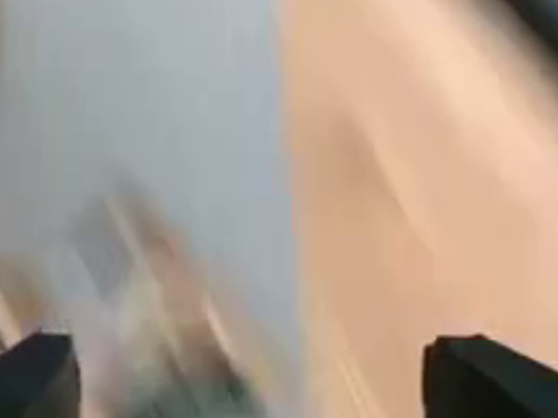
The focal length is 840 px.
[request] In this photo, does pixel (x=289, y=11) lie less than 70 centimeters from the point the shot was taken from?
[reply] yes
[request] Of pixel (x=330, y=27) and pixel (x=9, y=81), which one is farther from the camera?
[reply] That's pixel (x=330, y=27).
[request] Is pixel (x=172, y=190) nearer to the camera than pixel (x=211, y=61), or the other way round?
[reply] Pixel (x=172, y=190), by the look of it.
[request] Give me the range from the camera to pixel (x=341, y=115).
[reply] 35.7 centimeters or so.
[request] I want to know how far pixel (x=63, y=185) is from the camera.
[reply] Close to 28.6 centimeters.
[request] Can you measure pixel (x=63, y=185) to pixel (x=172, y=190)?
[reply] About 3.9 centimeters, straight-line.
